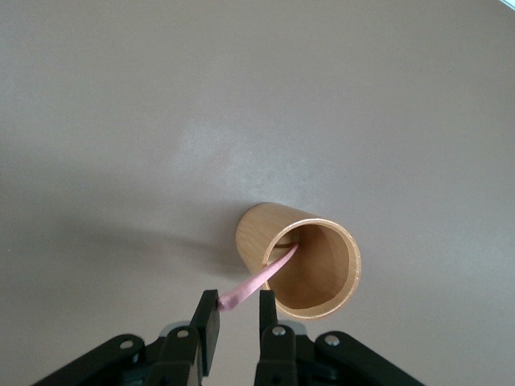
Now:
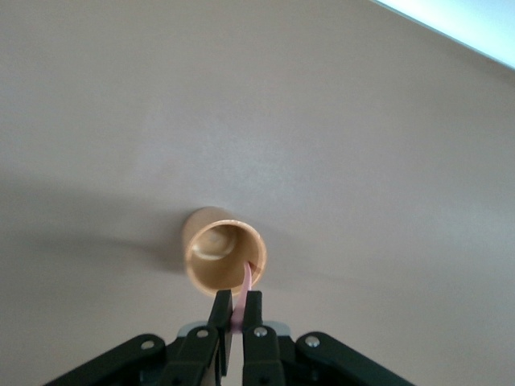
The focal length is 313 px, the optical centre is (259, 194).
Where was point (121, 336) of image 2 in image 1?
hidden
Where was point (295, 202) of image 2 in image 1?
[363, 203]
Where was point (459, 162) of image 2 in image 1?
out of view
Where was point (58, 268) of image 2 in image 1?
[89, 262]
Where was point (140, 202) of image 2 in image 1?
[188, 191]
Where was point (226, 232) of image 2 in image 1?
[287, 233]
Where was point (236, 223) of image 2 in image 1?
[324, 222]
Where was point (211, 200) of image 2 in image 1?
[269, 195]
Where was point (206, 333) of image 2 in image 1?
on the gripper
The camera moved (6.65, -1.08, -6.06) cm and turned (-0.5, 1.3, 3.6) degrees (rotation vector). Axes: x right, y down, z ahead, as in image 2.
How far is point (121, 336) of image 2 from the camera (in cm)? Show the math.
Same point in image 1: hidden, so can't triangulate
Depth by eye ≈ 39.0 cm
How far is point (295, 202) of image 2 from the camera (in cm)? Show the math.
Same point in image 1: (363, 203)
Lens distortion: small
Corrected for the turn = (363, 203) rotated by (0.5, -1.3, -3.6) degrees = (355, 194)
Shift in x = 355 - 295 = 60 px
Pixels from centre = 355 - 259 = 96 px
Depth = (focal length · move right - pixels from centre · move ahead) / shift = (313 · 6.65 - 96 · (-6.06)) / 60 = (2081.45 - (-581.76)) / 60 = 2663.21 / 60 = 44.4 cm
